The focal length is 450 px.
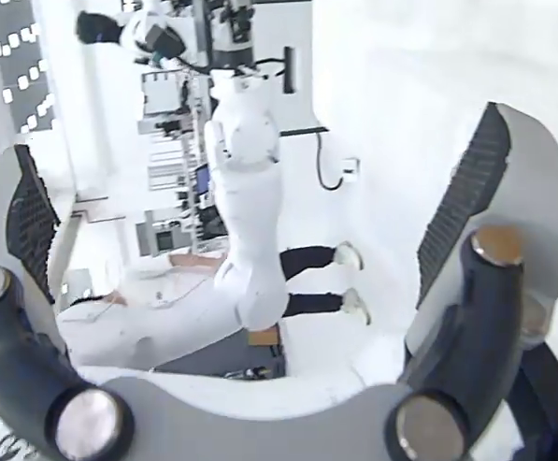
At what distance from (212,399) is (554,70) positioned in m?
0.44

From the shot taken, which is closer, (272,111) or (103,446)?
(103,446)

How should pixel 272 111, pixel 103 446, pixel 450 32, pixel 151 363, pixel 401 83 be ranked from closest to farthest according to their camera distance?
pixel 103 446
pixel 450 32
pixel 401 83
pixel 272 111
pixel 151 363

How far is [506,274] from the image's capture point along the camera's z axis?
0.270 feet

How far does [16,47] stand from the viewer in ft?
18.31

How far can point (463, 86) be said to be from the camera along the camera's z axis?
431mm

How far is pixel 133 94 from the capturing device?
5963mm

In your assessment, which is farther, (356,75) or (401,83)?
(356,75)

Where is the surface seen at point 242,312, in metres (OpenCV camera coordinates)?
(-0.068, 0.131, 0.769)

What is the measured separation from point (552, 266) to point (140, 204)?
6.65 meters

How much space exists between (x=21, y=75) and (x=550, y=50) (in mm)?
6960

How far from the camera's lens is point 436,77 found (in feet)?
1.55

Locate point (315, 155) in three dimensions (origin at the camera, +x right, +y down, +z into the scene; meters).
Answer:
(0.200, -0.477, 2.964)

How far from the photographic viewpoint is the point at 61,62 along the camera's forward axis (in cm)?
569.9

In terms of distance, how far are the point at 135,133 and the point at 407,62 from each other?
608.4cm

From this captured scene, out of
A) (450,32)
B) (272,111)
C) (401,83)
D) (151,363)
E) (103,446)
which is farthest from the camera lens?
(151,363)

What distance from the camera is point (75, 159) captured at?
6.43 meters

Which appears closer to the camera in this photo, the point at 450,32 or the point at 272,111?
the point at 450,32

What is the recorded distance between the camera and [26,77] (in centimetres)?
582.4

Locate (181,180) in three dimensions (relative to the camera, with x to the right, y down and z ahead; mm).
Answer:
(-1278, -597, 5557)

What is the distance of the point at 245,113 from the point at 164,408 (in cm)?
57.5

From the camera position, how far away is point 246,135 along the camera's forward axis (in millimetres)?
619

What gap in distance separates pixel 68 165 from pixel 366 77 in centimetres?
673.5
